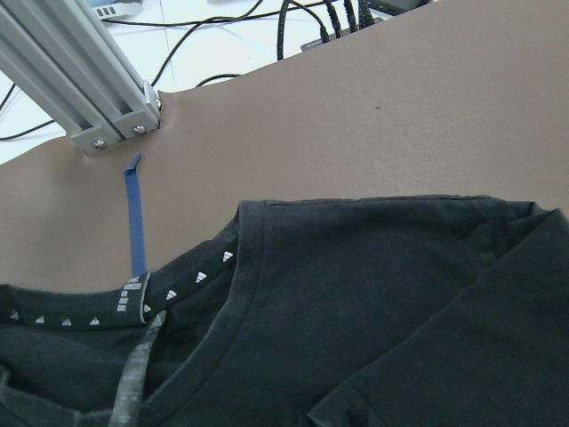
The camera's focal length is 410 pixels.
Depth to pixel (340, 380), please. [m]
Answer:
around 0.206 metres
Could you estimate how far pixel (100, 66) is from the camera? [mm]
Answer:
around 263 millimetres
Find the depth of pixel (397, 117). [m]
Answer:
around 0.281 metres
